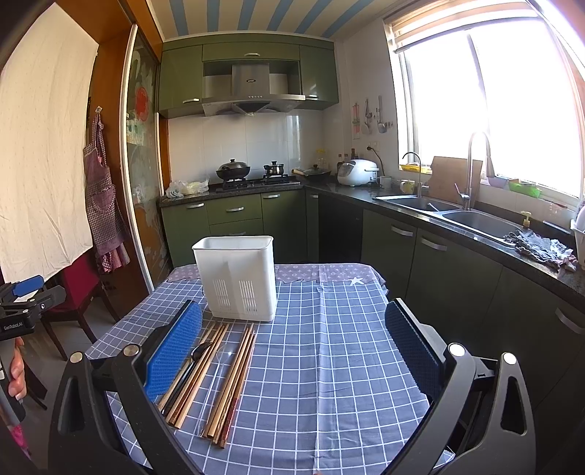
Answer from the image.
the point at (x=158, y=387) distance to camera = 0.2 ft
foreground pick, the point at (x=202, y=200) vs the point at (x=297, y=237) = the point at (x=202, y=200)
sensor-to-point at (x=250, y=137) distance = 7.2 ft
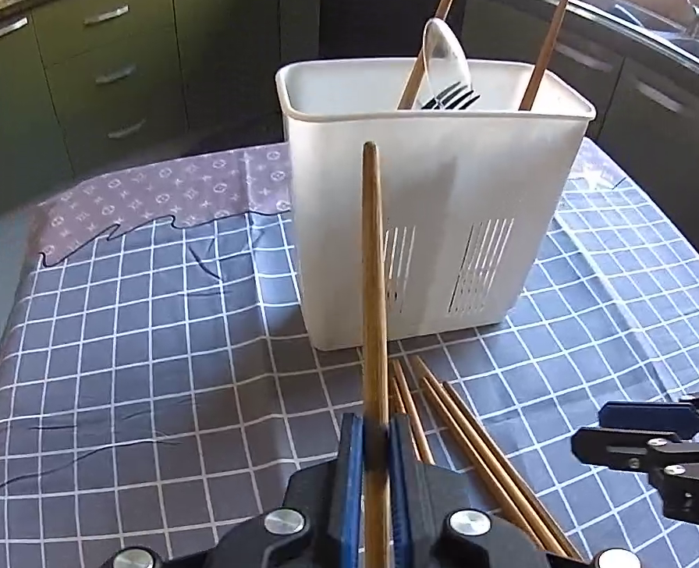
the point at (x=417, y=507) distance to camera = 0.3 ft
foreground pick, the point at (x=505, y=115) vs the point at (x=207, y=42) = the point at (x=505, y=115)
sensor-to-point at (x=303, y=498) distance = 0.3 ft
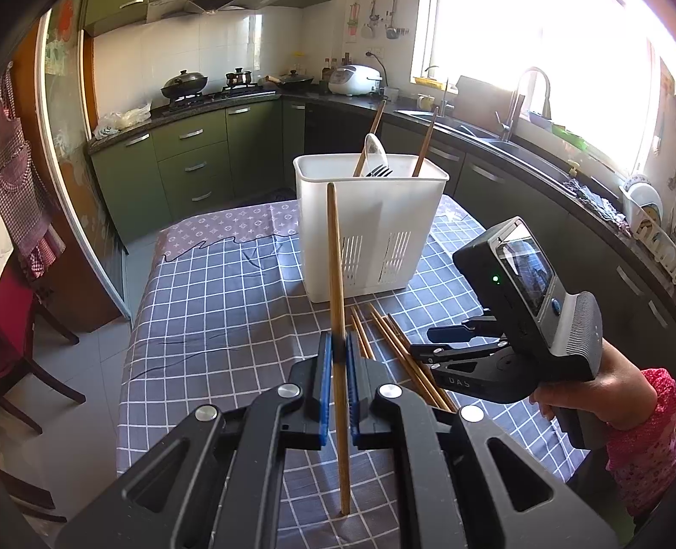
the point at (x=206, y=185) distance to camera = 5.0 ft
foreground pick, the point at (x=487, y=306) vs the point at (x=121, y=189) = the point at (x=487, y=306)
sensor-to-point at (x=489, y=277) distance = 0.5 ft
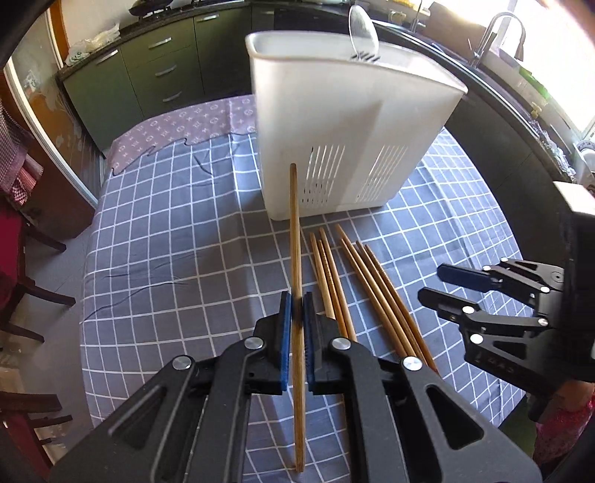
the point at (x=348, y=238) distance to camera = 0.7 ft
foreground pick, the point at (x=160, y=177) vs the point at (x=206, y=81) = the point at (x=160, y=177)
sensor-to-point at (x=342, y=71) distance = 0.3 ft
